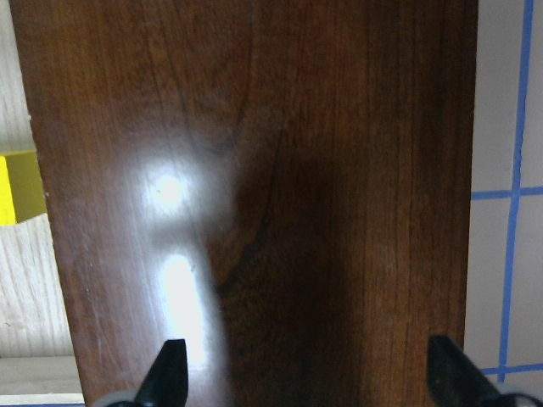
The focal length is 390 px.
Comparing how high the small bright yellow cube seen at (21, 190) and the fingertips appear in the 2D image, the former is higher.
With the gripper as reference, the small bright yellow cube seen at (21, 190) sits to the left.
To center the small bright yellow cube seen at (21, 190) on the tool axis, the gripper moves 19.5 centimeters to the left and 5.4 centimeters up.
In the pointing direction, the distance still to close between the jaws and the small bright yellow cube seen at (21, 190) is 12.8 centimeters.
